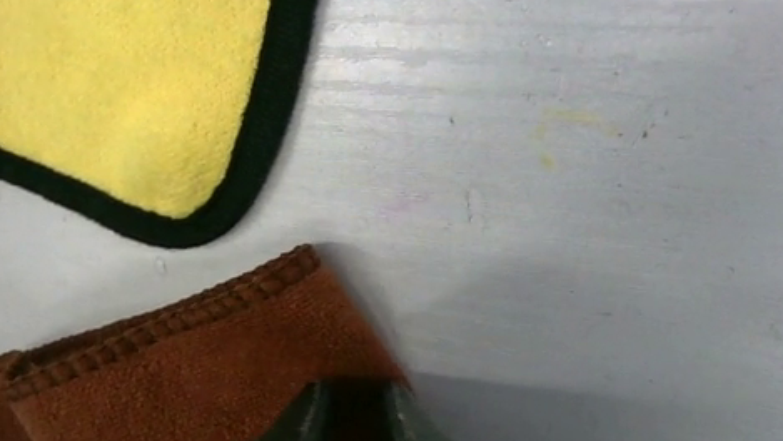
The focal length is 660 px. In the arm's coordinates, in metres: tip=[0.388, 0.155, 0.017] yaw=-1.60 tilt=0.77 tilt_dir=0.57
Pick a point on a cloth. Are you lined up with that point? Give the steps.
Cloth: pixel (126, 410)
Going straight down, the gripper lands at: (354, 398)
Offset right in the image ≈ -0.047 m
Offset up in the image ≈ -0.003 m
Image right, in the arm's axes = (cos(yaw), sin(yaw)) = (cos(-1.60), sin(-1.60)) = (-0.029, -1.000)
Image up, in the arm's axes = (-sin(yaw), cos(yaw)) = (1.000, -0.029)
Move = offset right × image right + offset up × image up = -0.047 × (-0.029, -1.000) + (-0.003) × (1.000, -0.029) = (-0.002, 0.047) m
New position = tip + move = (0.388, 0.155) + (-0.002, 0.047) = (0.386, 0.202) m
Distance to move = √((-0.002)² + 0.047²) = 0.047 m
Lined up (within 0.02 m)? 0.047 ≥ 0.02, so no
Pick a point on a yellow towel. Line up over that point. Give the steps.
Yellow towel: pixel (104, 59)
Going straight down, the gripper lands at: (354, 398)
Offset right in the image ≈ -0.070 m
Offset up in the image ≈ 0.077 m
Image right, in the arm's axes = (cos(yaw), sin(yaw)) = (cos(-1.60), sin(-1.60)) = (-0.029, -1.000)
Image up, in the arm's axes = (-sin(yaw), cos(yaw)) = (1.000, -0.029)
Move = offset right × image right + offset up × image up = -0.070 × (-0.029, -1.000) + 0.077 × (1.000, -0.029) = (0.079, 0.068) m
New position = tip + move = (0.388, 0.155) + (0.079, 0.068) = (0.467, 0.223) m
Distance to move = √(0.079² + 0.068²) = 0.104 m
Lined up already (within 0.02 m)? 0.104 ≥ 0.02, so no
